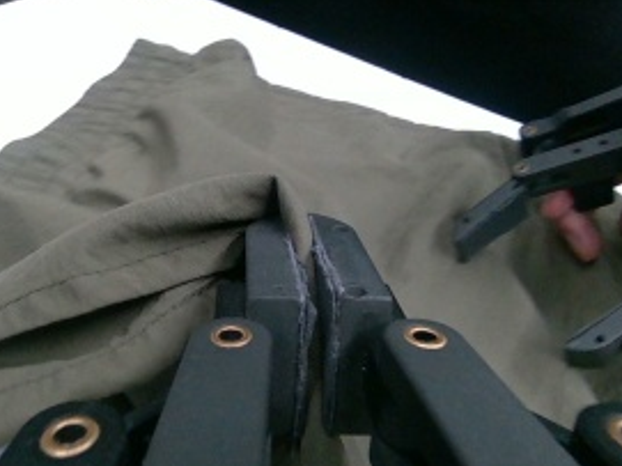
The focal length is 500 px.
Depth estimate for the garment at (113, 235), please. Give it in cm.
About 13.4 cm from the camera.
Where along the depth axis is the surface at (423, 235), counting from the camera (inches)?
I'd estimate 10.7 in.
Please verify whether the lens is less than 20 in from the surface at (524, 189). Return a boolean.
true
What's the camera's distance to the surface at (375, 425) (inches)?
About 3.1 in from the camera.
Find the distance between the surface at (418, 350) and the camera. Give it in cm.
7.2 cm from the camera.
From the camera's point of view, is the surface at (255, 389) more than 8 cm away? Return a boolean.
false
